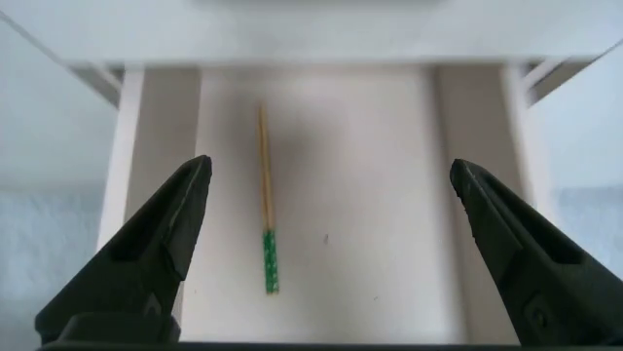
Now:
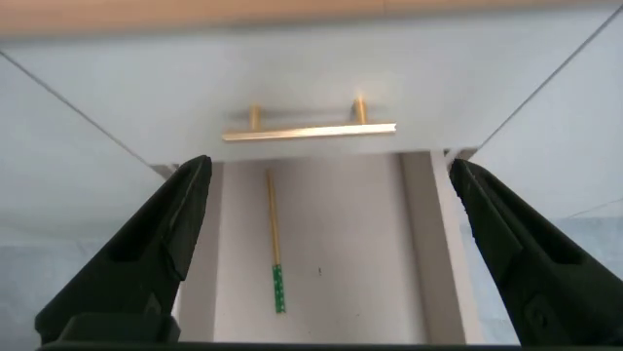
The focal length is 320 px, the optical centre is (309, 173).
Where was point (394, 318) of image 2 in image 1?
[424, 302]
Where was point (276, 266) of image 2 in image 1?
[268, 232]
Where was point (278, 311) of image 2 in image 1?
[269, 291]
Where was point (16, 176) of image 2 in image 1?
out of view
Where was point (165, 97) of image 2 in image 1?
out of view
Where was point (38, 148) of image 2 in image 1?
out of view
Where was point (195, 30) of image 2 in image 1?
out of view
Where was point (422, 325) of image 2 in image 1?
[460, 311]
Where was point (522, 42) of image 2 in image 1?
out of view
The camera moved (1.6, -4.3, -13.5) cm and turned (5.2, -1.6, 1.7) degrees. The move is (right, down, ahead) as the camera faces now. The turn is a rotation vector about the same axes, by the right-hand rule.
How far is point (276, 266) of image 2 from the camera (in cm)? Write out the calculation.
Same point in image 1: (268, 232)
Lens distortion: small
Corrected for the turn = (268, 232) rotated by (-5.2, 1.6, -1.7) degrees = (279, 263)
Parallax in x = 279 - 276 = 3 px, too small to triangulate
Depth by eye ≈ 50.7 cm
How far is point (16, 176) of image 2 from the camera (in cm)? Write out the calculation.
Same point in image 1: out of view, so can't triangulate
Depth by eye ≈ 43.1 cm
